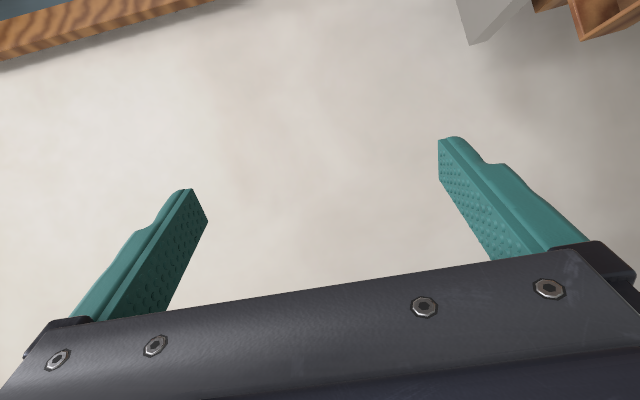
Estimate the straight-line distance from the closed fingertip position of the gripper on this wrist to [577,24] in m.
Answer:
0.385

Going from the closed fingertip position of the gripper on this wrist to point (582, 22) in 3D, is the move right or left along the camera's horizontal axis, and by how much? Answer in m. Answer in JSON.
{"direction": "right", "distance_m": 0.279}

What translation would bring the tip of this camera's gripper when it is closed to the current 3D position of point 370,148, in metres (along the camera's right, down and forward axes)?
(0.134, -0.127, 0.714)

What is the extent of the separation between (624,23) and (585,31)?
31mm

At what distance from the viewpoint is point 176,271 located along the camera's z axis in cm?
12.7

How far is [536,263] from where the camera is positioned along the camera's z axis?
6.0cm

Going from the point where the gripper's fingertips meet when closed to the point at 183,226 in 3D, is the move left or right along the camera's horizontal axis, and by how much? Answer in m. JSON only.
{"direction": "left", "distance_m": 0.054}

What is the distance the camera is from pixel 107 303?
96 millimetres

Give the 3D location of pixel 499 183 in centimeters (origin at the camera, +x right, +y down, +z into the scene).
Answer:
(5.6, -0.5, 10.4)

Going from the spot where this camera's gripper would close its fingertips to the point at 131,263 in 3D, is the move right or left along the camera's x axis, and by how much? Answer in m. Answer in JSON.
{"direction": "left", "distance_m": 0.060}

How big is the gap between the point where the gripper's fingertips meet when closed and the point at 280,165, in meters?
0.725

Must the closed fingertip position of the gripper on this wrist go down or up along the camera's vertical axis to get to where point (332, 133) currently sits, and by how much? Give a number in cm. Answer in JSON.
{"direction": "up", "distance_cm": 16.6}

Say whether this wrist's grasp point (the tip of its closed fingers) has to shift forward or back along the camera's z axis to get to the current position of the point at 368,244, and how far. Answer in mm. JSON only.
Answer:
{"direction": "forward", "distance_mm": 711}

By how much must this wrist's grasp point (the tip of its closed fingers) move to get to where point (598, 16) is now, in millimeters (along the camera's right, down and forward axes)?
(296, -186, 197)

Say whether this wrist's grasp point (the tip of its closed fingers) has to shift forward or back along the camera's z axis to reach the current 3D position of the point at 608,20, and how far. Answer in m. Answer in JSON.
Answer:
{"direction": "forward", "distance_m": 0.167}

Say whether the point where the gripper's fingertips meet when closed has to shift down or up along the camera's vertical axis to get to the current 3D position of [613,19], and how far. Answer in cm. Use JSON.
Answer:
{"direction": "up", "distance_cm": 16.3}

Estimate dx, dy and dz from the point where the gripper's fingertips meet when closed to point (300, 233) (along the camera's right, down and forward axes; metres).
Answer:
(-0.048, 0.095, 0.712)

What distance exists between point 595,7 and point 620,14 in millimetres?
54

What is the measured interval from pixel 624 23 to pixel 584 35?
0.032 m

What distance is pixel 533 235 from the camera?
0.083 meters
